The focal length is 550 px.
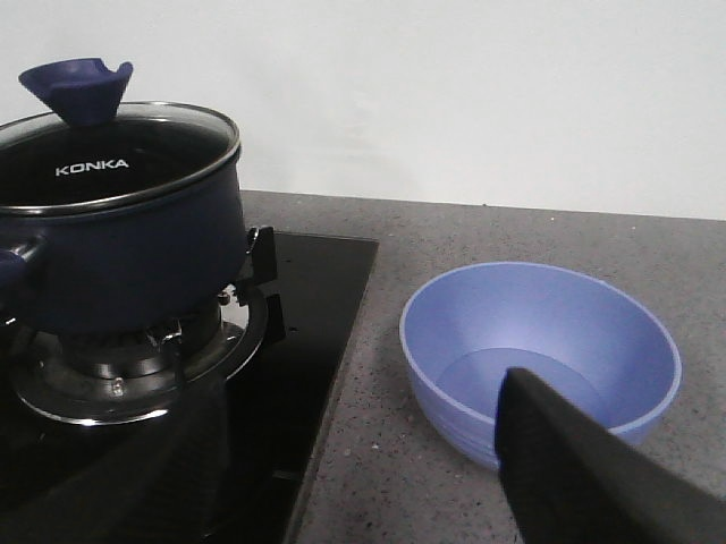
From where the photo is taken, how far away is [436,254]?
52.8 centimetres

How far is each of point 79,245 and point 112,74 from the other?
10.7cm

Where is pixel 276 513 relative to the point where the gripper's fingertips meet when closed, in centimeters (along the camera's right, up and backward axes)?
(-4.9, -10.2, -17.8)

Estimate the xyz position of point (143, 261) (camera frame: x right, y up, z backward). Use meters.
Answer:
(-0.122, -0.001, -0.306)

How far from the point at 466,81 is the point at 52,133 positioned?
1.201ft

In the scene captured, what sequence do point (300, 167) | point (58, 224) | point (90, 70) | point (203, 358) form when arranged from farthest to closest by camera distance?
point (300, 167), point (203, 358), point (90, 70), point (58, 224)

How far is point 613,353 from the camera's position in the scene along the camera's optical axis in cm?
34.6

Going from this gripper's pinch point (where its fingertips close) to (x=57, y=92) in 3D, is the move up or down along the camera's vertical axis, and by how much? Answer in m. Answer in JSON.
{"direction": "up", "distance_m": 0.124}

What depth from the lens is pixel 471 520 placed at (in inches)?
11.63

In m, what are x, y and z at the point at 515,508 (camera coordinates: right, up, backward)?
(0.028, -0.047, -0.106)

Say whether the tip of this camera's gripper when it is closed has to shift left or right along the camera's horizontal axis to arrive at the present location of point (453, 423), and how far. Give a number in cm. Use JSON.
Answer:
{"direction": "right", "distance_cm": 4.2}

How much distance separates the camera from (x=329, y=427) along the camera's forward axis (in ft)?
1.151

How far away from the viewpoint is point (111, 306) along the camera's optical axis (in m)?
0.313

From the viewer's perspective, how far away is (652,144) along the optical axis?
0.546 metres

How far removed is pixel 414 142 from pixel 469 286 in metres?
0.255

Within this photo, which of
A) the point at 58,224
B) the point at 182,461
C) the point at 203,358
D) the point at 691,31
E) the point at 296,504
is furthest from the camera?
the point at 691,31

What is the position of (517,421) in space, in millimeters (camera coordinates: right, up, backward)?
(28, -30, -102)

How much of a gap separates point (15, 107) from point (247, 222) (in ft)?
1.051

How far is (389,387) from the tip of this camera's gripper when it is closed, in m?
0.269

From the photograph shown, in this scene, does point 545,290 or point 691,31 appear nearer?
point 545,290

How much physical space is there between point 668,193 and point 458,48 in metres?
0.260

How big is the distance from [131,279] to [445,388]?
0.202 metres

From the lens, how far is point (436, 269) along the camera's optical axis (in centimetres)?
50.7

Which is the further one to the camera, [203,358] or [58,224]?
[203,358]

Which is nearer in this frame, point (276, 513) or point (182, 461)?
point (182, 461)

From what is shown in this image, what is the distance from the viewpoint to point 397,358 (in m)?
0.403

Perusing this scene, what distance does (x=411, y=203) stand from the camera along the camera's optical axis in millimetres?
618
